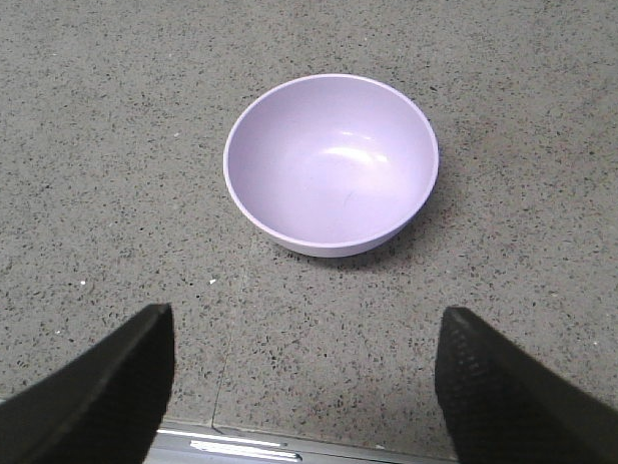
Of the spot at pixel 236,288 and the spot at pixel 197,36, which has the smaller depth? Pretty sure it's the spot at pixel 236,288.
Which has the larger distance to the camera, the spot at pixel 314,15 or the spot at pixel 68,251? The spot at pixel 314,15, I'd say.
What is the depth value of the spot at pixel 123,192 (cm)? I'd say 37.6 centimetres.
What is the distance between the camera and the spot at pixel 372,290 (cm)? Roughly 32.5 centimetres.
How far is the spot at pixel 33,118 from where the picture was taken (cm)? Maybe 41.9 centimetres.
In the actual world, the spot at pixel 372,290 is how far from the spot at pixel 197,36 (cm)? I'd say 29.2 centimetres.
